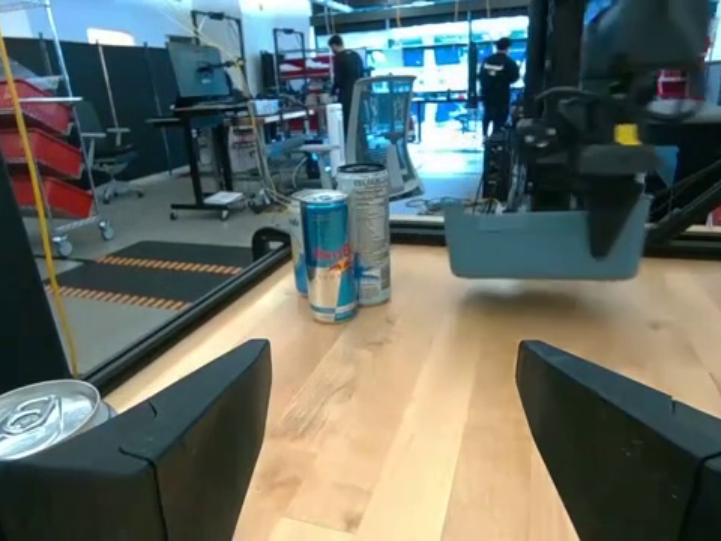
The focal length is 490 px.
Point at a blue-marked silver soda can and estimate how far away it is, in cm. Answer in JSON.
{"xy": [36, 415], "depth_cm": 20.0}
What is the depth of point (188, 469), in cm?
6.6
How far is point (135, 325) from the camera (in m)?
2.396
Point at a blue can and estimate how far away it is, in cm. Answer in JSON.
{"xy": [323, 205], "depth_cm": 52.5}
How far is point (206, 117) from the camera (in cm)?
381.7
